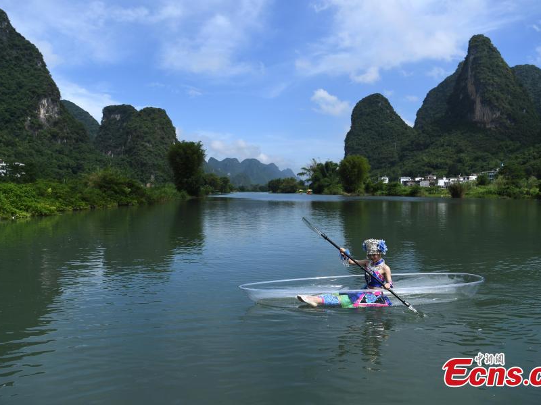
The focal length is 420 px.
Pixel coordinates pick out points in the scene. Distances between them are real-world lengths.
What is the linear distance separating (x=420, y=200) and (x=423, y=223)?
45.3 meters

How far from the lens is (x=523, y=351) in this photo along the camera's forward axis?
701 cm

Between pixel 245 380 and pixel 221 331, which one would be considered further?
pixel 221 331

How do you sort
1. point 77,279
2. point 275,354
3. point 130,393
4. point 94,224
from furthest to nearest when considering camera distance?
point 94,224 → point 77,279 → point 275,354 → point 130,393

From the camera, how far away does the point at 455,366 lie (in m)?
6.49

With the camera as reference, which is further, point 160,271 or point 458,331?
point 160,271

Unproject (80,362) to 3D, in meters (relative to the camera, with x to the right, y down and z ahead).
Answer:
(-2.93, 2.49, 6.59)

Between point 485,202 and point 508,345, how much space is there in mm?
64830

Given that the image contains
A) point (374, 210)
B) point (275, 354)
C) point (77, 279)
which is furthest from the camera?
point (374, 210)

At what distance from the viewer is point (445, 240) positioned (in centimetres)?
2140

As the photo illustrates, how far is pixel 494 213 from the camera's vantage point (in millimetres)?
39641

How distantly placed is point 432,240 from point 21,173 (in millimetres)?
68251

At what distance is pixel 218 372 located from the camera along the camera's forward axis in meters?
6.26

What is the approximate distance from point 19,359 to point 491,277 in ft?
40.3

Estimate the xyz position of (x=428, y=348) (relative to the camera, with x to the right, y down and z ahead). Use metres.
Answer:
(2.67, 2.47, 7.13)

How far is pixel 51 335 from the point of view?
25.8 feet

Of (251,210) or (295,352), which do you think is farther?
(251,210)

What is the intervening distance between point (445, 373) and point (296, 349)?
2.31m

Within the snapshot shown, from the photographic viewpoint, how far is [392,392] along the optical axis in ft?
18.5

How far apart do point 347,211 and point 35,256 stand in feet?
107

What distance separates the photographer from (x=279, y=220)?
33557 mm

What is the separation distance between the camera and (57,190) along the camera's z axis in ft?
134

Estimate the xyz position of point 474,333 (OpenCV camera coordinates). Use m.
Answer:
(3.79, 2.45, 7.85)
